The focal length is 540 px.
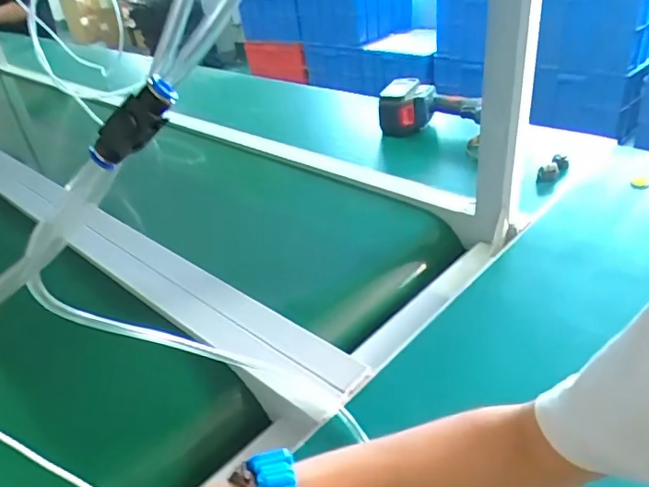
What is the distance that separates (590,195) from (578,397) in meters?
0.506

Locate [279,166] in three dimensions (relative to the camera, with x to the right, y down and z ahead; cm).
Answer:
(-8.1, -13.9, 97.6)

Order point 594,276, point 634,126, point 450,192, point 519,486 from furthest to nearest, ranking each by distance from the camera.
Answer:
point 634,126 > point 450,192 > point 594,276 > point 519,486

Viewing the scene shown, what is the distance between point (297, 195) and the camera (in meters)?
0.888

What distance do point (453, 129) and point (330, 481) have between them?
2.607 ft

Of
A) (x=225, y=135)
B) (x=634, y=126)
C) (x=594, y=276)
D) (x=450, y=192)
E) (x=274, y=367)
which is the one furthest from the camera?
(x=634, y=126)

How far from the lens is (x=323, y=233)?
0.879m

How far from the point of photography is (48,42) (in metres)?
1.744

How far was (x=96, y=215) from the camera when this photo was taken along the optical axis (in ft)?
2.806

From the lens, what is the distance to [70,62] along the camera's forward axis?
1736mm

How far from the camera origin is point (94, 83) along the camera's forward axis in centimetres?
159.5

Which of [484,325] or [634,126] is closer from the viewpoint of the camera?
[484,325]

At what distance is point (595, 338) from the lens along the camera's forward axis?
1.923ft

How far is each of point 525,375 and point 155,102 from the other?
1.568ft

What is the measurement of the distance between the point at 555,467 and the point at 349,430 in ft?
0.587

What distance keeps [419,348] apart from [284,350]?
141 millimetres

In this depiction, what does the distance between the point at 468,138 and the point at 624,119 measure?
1.772 meters

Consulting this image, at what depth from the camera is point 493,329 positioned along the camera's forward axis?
585mm

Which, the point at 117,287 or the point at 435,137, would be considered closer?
the point at 117,287

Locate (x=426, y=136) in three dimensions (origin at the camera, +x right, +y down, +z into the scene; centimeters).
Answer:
(19.5, -20.5, 103.5)

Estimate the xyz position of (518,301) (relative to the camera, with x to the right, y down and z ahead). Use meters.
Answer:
(0.221, 0.066, 0.617)

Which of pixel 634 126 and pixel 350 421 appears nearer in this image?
pixel 350 421

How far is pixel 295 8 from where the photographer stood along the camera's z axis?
2.267 m
